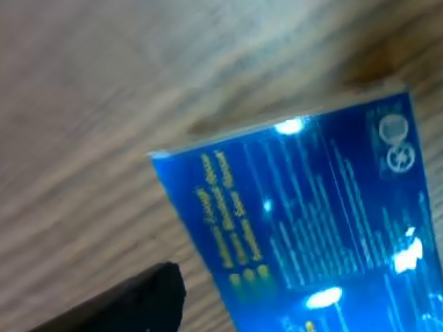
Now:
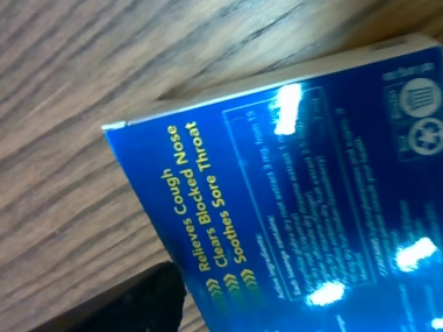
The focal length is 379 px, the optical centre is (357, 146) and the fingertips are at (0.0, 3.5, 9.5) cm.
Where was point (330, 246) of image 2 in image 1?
[328, 244]
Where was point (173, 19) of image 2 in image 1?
[201, 71]
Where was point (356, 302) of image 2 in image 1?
[350, 290]
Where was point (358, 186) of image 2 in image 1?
[349, 197]
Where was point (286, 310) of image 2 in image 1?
[293, 298]
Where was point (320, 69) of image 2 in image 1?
[318, 109]
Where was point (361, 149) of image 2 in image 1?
[349, 169]
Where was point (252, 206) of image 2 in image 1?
[267, 215]
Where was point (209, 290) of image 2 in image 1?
[232, 283]
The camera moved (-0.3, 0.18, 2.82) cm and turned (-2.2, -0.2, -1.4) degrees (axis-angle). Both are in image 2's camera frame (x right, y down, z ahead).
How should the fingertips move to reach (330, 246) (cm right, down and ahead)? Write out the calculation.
Match in image 1: (328, 244)
Lens distortion: small
With the camera's turn undone = (328, 244) rotated by (2.2, 0.2, 1.4) degrees = (327, 228)
Disparity in y = 228 − 246 = -18 px
Pixels from centre = 228 − 146 = 82 px
Depth = (focal length × move down − pixels from centre × move ahead) / disparity = (379 × 0.18 − 82 × 2.82) / (-18) = (68.22 − 231.24) / (-18) = -163.02 / (-18) = 9.1 cm
Right of the camera = (x − centre x) × depth / focal length = (330 − 357) × 9.1 / 379 = -0.6 cm
Down from the camera = (y − centre y) × depth / focal length = (246 − 146) × 9.1 / 379 = 2.4 cm
Offset = (right, down, depth) − fingertips = (-0.6, 2.4, 9.1) − (0.0, 3.5, 9.5) = (-0.6, -1.1, -0.4) cm
Would the fingertips close on that exact spot? maybe
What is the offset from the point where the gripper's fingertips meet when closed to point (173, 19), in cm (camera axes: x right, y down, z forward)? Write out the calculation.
Match in image 1: (201, 71)
Lens distortion: small
With the camera's turn undone = (201, 71) rotated by (2.2, 0.2, 1.4) degrees = (203, 52)
Disparity in y = 52 − 19 = 33 px
Pixels from centre = 52 − 146 = -94 px
Depth = (focal length × move down − pixels from centre × move ahead) / disparity = (379 × 0.18 − (-94) × 2.82) / 33 = (68.22 − (-265.08)) / 33 = 333.3 / 33 = 10.1 cm
Right of the camera = (x − centre x) × depth / focal length = (173 − 357) × 10.1 / 379 = -4.9 cm
Down from the camera = (y − centre y) × depth / focal length = (19 − 146) × 10.1 / 379 = -3.4 cm
Offset = (right, down, depth) − fingertips = (-4.9, -3.4, 10.1) − (0.0, 3.5, 9.5) = (-4.9, -6.9, 0.6) cm
Would the fingertips close on that exact spot? no
